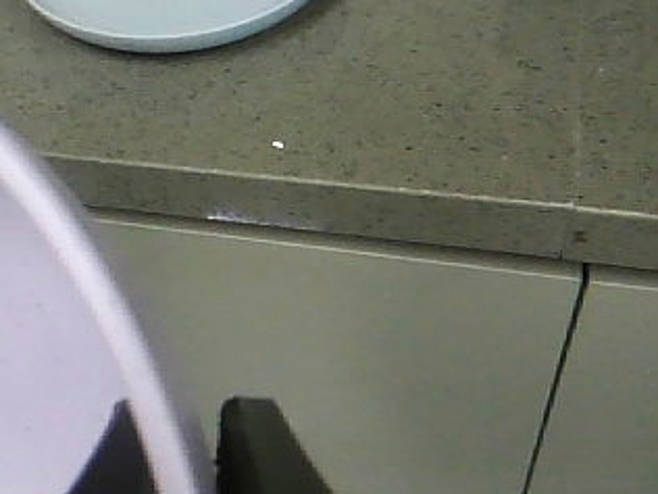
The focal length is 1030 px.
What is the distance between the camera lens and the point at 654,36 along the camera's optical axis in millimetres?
620

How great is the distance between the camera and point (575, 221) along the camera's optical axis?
0.545 m

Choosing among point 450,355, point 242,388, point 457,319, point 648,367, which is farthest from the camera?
point 242,388

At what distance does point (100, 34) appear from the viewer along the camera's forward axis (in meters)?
0.591

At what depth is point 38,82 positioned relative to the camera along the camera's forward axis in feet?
1.988

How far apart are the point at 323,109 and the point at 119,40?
0.126 metres

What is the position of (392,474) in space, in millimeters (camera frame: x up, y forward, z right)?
(-147, 687, 40)

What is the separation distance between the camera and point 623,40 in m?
0.618

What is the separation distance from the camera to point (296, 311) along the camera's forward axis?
650 millimetres

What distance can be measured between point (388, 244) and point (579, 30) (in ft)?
0.564

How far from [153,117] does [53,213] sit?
503mm

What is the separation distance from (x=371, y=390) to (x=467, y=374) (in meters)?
0.055

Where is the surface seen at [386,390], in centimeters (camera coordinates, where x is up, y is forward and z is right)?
(-8.3, 60.9, 3.2)

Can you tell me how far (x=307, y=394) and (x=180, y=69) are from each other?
0.249 meters

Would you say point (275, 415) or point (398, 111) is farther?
point (398, 111)

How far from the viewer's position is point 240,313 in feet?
2.172

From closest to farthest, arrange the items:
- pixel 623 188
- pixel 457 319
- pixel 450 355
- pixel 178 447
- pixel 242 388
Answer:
pixel 178 447, pixel 457 319, pixel 623 188, pixel 450 355, pixel 242 388

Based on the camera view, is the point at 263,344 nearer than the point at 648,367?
No

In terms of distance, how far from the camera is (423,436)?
25.73 inches

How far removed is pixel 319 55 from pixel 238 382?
0.244 m

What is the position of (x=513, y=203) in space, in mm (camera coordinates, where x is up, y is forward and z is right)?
(23, 543, 93)

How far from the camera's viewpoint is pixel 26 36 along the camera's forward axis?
633 millimetres

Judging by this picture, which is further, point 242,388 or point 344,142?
point 242,388
